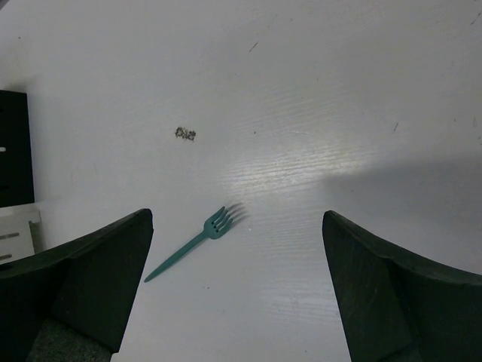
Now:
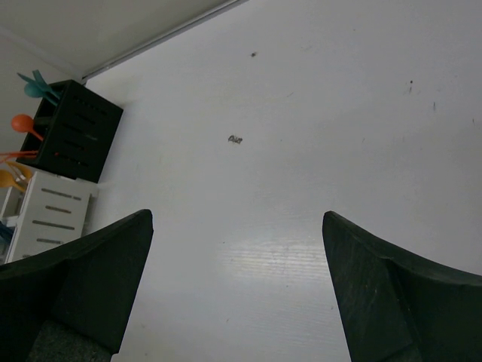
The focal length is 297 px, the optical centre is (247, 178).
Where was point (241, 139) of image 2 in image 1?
[194, 134]
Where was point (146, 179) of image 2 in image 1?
[88, 197]
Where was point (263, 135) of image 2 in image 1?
[225, 124]
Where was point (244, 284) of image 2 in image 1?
[248, 343]
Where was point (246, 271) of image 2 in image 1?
[247, 326]
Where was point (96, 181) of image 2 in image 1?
[32, 200]
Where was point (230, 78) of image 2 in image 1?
[152, 25]
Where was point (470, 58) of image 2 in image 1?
out of view
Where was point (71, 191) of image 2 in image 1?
[0, 230]
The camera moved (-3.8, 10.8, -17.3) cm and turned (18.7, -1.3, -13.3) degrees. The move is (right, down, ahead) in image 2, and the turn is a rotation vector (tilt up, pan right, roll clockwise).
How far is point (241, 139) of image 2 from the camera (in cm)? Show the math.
In image 1: (194, 134)
Lens distortion: small
With the camera's turn undone = (194, 134) rotated by (-18.7, 1.3, 13.3) degrees = (201, 221)
Disparity in y = 221 - 139 = 82 px
Pixels from centre = 221 - 178 = 43 px
Depth = (focal length * move down - pixels from centre * move ahead) / disparity = (297 * 10.8 - 43 * (-17.3)) / 82 = (3207.6 - (-743.9)) / 82 = 3951.5 / 82 = 48.2 cm
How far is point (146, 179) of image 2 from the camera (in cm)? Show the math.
In image 1: (88, 197)
Lens distortion: small
With the camera's turn undone = (88, 197) rotated by (-18.7, 1.3, 13.3) degrees = (76, 259)
Disparity in y = 259 - 179 = 80 px
Pixels from centre = 259 - 178 = 81 px
Depth = (focal length * move down - pixels from centre * move ahead) / disparity = (297 * 10.8 - 81 * (-17.3)) / 80 = (3207.6 - (-1401.3)) / 80 = 4608.9 / 80 = 57.6 cm
